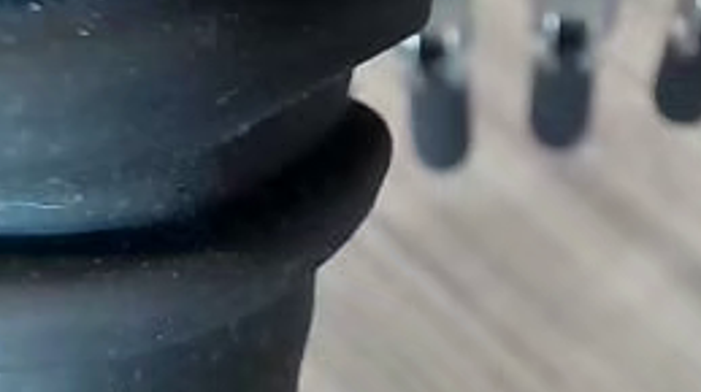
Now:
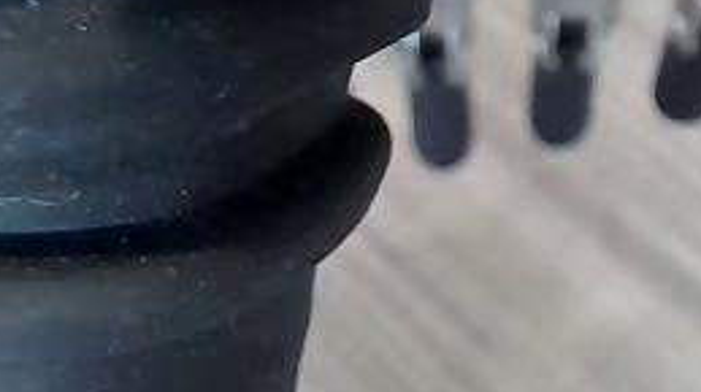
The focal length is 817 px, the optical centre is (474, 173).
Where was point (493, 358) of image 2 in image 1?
out of view
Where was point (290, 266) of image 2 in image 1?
on the gripper
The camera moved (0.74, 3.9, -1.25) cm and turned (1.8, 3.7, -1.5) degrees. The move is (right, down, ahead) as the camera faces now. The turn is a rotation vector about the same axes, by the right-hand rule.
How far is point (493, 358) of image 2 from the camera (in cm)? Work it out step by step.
Match in image 1: out of view, so can't triangulate
Depth by eye ≈ 53.9 cm
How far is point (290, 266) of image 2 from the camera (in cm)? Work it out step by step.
Match in image 1: it moves with the camera, so can't triangulate
Depth by eye ≈ 7.1 cm
